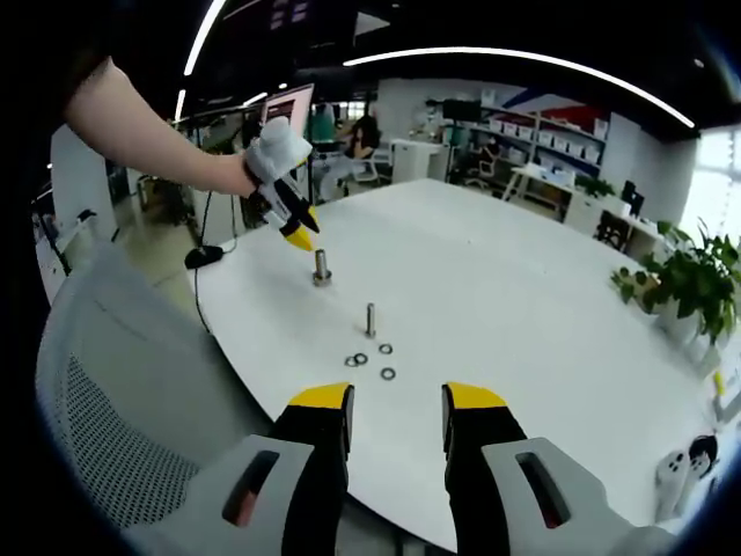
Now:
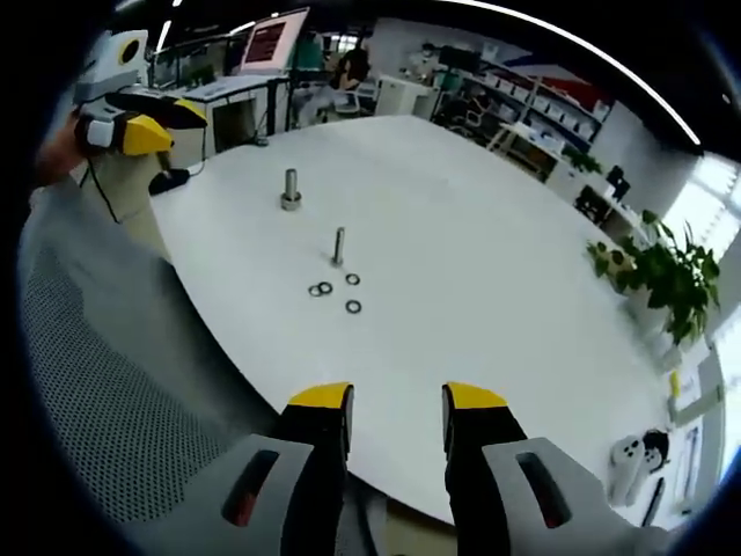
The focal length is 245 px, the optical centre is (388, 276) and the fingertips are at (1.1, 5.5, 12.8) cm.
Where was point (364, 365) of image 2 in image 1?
[400, 428]
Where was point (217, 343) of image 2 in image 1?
[256, 402]
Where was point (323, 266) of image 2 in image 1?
[357, 339]
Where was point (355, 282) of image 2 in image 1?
[388, 351]
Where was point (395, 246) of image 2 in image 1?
[423, 313]
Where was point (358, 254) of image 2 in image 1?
[390, 325]
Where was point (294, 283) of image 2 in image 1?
[331, 355]
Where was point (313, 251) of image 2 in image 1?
[346, 326]
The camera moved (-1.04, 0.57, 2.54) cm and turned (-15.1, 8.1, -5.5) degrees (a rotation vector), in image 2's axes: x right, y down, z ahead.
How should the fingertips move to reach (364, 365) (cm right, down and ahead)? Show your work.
Same point in image 1: (400, 428)
Lens distortion: too large to triangulate
Depth by eye: about 24.6 cm
Right of the camera: about -2.6 cm
Down from the camera: about 9.4 cm
From the fingertips = (right, down, depth) - fingertips = (-2.6, 9.4, 24.6) - (1.1, 5.5, 12.8) = (-3.7, 3.9, 11.8) cm
Is that point where the fingertips would close? no
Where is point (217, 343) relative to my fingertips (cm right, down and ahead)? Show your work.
Same point in image 1: (256, 402)
Lens distortion: too large to triangulate
Depth by eye: about 22.4 cm
Right of the camera: about -19.8 cm
Down from the camera: about 7.7 cm
From the fingertips = (right, down, depth) - fingertips = (-19.8, 7.7, 22.4) - (1.1, 5.5, 12.8) = (-20.9, 2.2, 9.6) cm
Is that point where the fingertips would close? no
